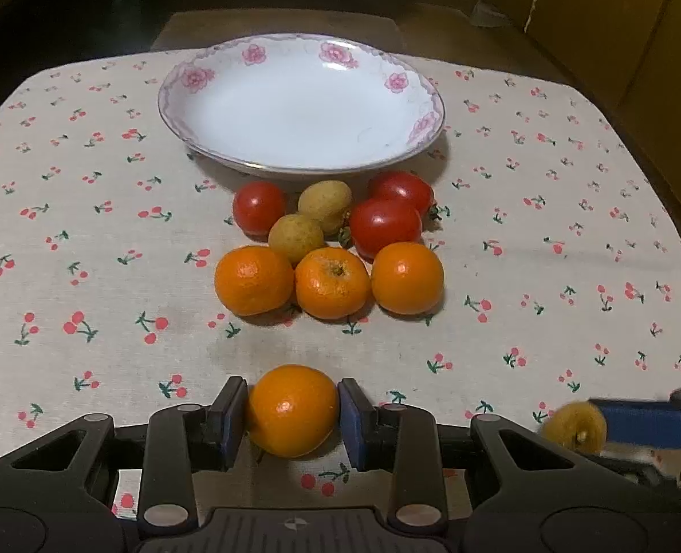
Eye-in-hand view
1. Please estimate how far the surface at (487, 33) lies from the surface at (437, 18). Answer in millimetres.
171 millimeters
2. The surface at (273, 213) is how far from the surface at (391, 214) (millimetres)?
58 millimeters
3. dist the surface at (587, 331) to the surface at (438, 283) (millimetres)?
104 millimeters
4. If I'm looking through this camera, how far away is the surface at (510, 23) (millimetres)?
1032 millimeters
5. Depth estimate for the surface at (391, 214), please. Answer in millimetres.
206 millimeters
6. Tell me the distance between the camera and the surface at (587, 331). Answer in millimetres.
215 millimeters
